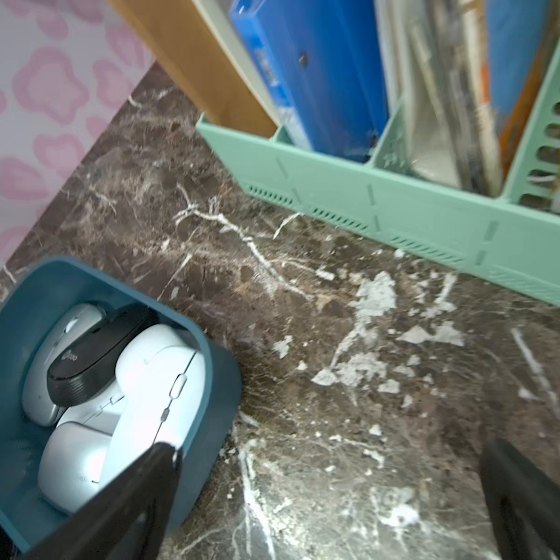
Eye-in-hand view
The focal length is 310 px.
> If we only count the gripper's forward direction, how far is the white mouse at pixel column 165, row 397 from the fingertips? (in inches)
3.8 in
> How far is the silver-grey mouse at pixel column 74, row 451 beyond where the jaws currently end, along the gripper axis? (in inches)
3.6 in
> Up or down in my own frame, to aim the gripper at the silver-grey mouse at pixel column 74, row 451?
down
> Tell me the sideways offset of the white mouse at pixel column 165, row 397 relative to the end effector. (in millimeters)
left by 111 mm
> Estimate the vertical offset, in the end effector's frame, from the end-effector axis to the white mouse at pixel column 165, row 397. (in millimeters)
down by 76 mm
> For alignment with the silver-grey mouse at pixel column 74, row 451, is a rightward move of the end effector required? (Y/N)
N
